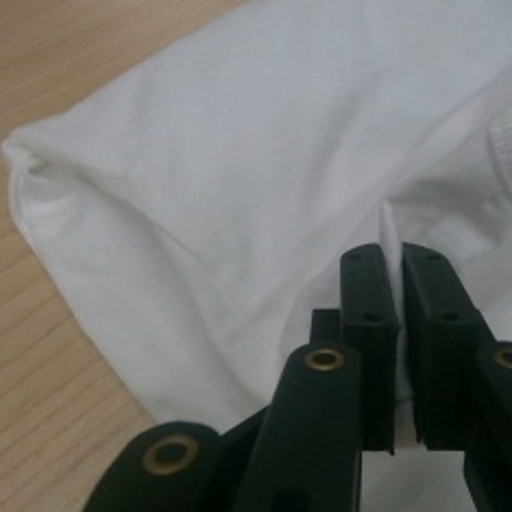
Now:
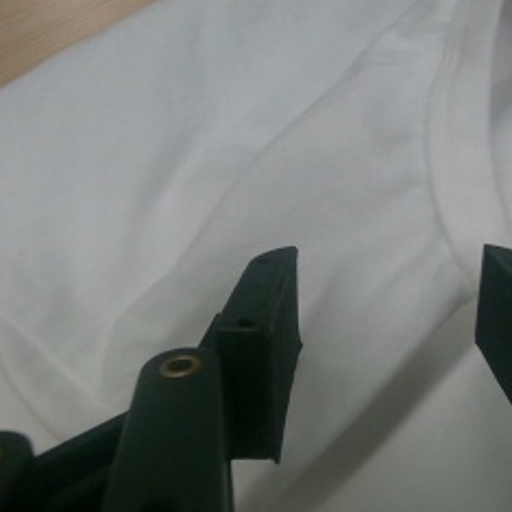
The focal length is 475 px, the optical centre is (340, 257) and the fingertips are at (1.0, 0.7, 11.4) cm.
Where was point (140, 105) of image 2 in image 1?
[309, 67]
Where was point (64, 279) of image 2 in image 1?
[248, 234]
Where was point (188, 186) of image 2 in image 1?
[361, 150]
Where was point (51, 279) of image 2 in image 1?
[237, 233]
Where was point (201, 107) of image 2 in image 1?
[370, 73]
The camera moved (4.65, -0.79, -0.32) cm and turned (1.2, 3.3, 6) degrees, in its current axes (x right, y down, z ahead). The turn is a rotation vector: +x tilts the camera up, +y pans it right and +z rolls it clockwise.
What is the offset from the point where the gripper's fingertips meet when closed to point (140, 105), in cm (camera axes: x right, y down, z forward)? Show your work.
Same point in image 1: (309, 67)
Lens distortion: small
Without the rotation = (309, 67) rotated by (-1.2, -3.3, -6) degrees = (263, 83)
Parallax in x = 263 − 140 = 123 px
Pixels from centre = 263 − 340 = -77 px
Depth = (focal length × move right − pixels from centre × move ahead) / parallax = (475 × 4.65 − (-77) × (-0.32)) / 123 = (2208.75 − 24.64) / 123 = 2184.11 / 123 = 17.8 cm
Right of the camera = (x − centre x) × depth / focal length = (140 − 340) × 17.8 / 475 = -7.5 cm
Down from the camera = (y − centre y) × depth / focal length = (105 − 257) × 17.8 / 475 = -5.7 cm
Offset = (right, down, depth) − fingertips = (-7.5, -5.7, 17.8) − (1.0, 0.7, 11.4) = (-8.5, -6.4, 6.4) cm
Would closing now pinch that exact spot? no
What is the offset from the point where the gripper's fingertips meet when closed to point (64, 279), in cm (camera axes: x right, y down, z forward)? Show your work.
Same point in image 1: (248, 234)
Lens distortion: small
Without the rotation = (248, 234) rotated by (-1.2, -3.3, -6) degrees = (218, 255)
Parallax in x = 218 − 64 = 154 px
Pixels from centre = 218 − 340 = -122 px
Depth = (focal length × move right − pixels from centre × move ahead) / parallax = (475 × 4.65 − (-122) × (-0.32)) / 154 = (2208.75 − 39.04) / 154 = 2169.71 / 154 = 14.1 cm
Right of the camera = (x − centre x) × depth / focal length = (64 − 340) × 14.1 / 475 = -8.2 cm
Down from the camera = (y − centre y) × depth / focal length = (279 − 257) × 14.1 / 475 = 0.7 cm
Offset = (right, down, depth) − fingertips = (-8.2, 0.7, 14.1) − (1.0, 0.7, 11.4) = (-9.2, 0.0, 2.7) cm
Would closing now pinch that exact spot? no
